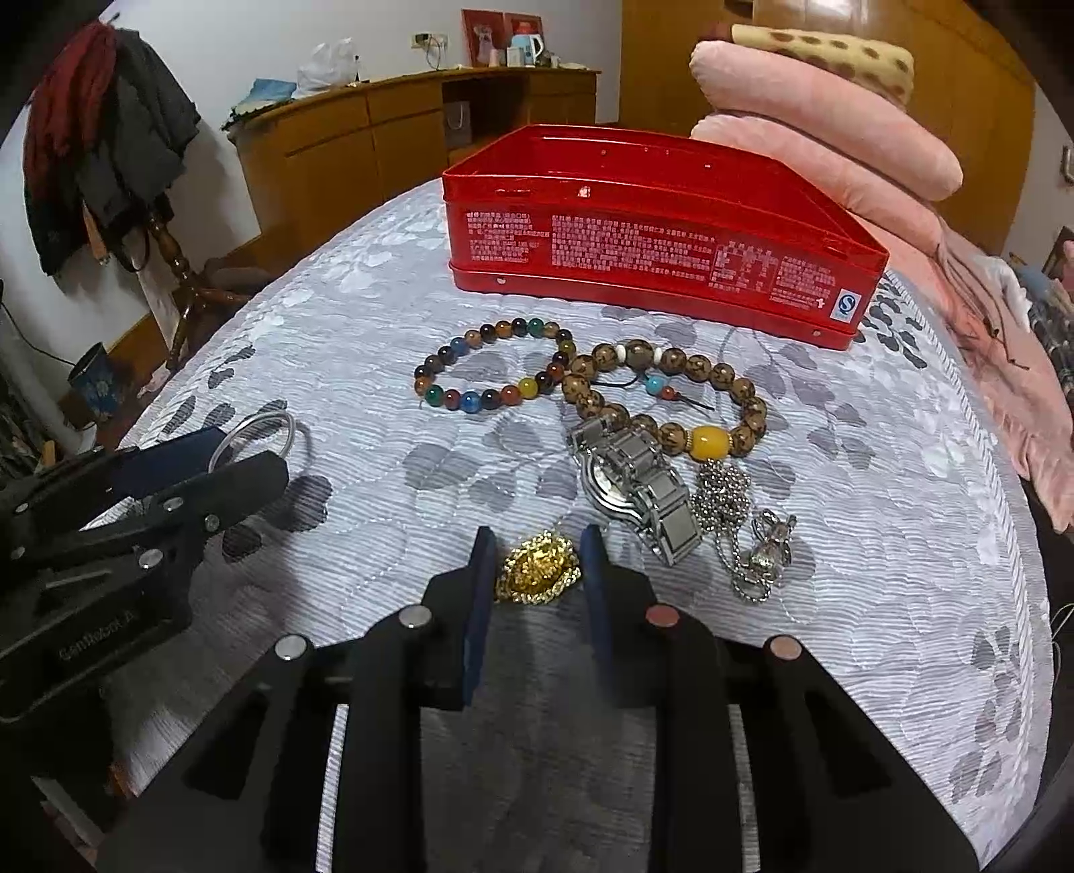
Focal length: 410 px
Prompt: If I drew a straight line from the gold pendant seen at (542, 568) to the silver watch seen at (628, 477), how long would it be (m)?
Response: Approximately 0.04 meters.

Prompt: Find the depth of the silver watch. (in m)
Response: Estimated at 0.12 meters.

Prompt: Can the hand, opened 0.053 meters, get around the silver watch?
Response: Yep

